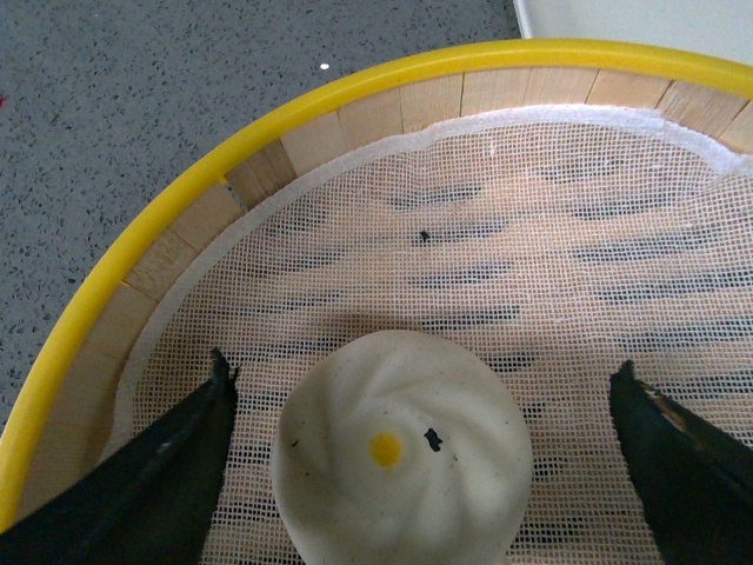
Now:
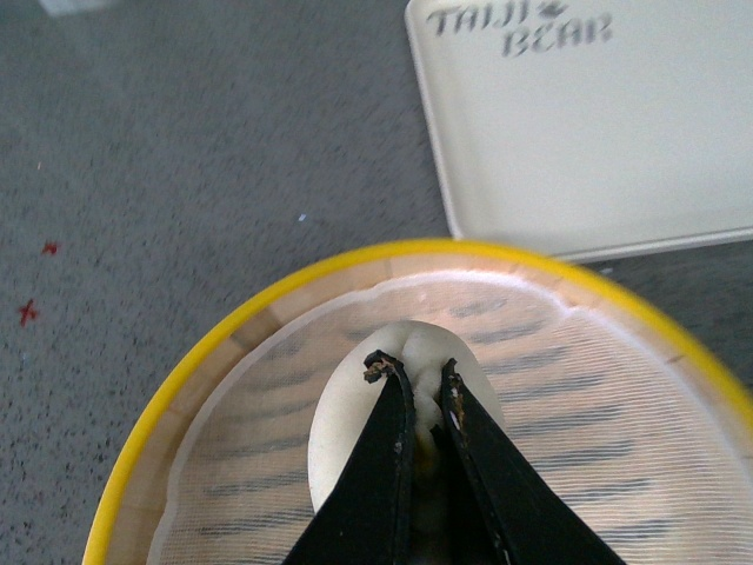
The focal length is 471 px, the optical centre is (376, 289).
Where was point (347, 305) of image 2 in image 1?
[385, 156]
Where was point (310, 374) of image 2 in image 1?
[328, 256]
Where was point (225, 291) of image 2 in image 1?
hidden
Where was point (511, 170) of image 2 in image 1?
[607, 9]
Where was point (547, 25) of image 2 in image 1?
out of view
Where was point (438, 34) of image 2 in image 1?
out of view
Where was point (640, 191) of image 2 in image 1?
out of view
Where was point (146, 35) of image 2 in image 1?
out of view
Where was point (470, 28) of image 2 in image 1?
out of view
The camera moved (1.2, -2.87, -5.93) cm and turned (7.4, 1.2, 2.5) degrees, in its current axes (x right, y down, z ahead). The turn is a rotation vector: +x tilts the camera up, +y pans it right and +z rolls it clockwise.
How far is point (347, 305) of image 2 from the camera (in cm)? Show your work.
In image 1: (385, 156)
Lens distortion: small
Corrected for the turn = (385, 156) rotated by (-7.4, -1.2, -2.5) degrees = (371, 220)
Disparity in y = 220 - 305 = -85 px
Pixels from centre = 220 - 289 = -69 px
Depth = (focal length * move down - pixels from centre * move ahead) / disparity = (471 * (-2.87) - (-69) * (-5.93)) / (-85) = (-1351.77 - 409.17) / (-85) = -1760.94 / (-85) = 20.7 cm
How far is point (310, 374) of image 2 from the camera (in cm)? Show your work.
In image 1: (328, 256)
Lens distortion: small
Corrected for the turn = (328, 256) rotated by (-7.4, -1.2, -2.5) degrees = (318, 319)
Disparity in y = 319 - 374 = -55 px
Pixels from centre = 319 - 289 = 30 px
Depth = (focal length * move down - pixels from centre * move ahead) / disparity = (471 * (-2.87) - 30 * (-5.93)) / (-55) = (-1351.77 - (-177.9)) / (-55) = -1173.87 / (-55) = 21.3 cm
